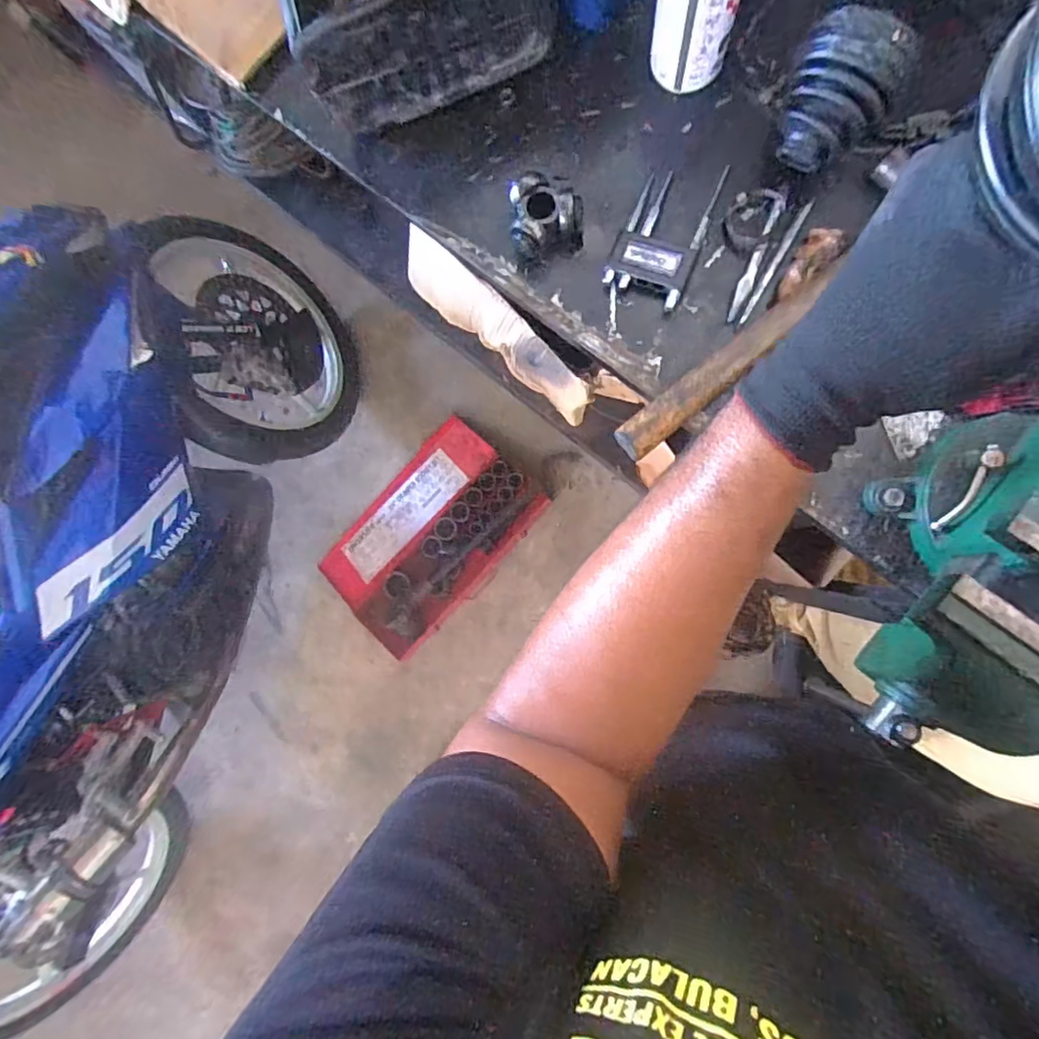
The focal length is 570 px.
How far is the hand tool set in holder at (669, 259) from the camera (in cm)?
50.8
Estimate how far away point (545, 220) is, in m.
0.493
